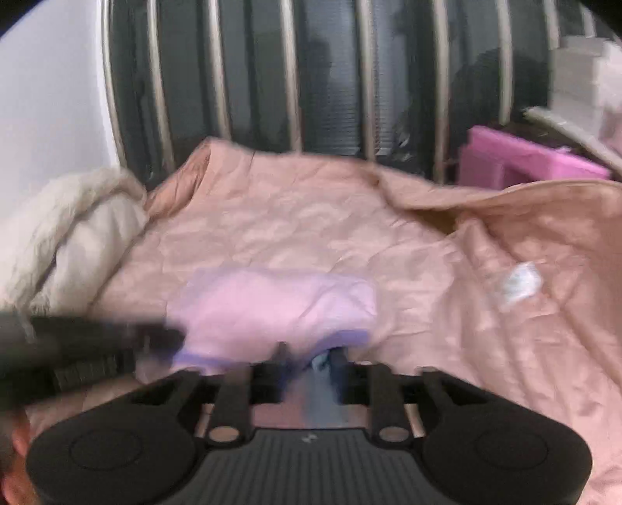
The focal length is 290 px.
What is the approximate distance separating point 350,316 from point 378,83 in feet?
1.615

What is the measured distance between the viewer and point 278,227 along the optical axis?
13.86 inches

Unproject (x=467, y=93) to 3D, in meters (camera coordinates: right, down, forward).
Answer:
(0.284, -0.341, 0.384)

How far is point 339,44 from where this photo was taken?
400 millimetres

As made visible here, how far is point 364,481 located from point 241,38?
0.604m

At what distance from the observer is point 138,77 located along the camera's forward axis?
0.449 m

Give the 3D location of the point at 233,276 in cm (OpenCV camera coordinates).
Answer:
(-6.0, -0.4, 22.2)

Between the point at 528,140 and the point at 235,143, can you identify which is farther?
the point at 235,143

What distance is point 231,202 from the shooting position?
440mm

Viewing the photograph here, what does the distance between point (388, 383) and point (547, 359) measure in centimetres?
17.2

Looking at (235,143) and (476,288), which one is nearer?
(476,288)

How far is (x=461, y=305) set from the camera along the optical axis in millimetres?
209

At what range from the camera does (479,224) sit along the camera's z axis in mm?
271

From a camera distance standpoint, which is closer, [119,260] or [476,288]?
[476,288]

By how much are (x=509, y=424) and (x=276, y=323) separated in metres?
0.151

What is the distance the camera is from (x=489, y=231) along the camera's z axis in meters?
0.280

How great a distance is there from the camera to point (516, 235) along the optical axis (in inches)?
10.21

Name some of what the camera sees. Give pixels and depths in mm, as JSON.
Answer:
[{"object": "jacket", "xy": [311, 218], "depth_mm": 367}]
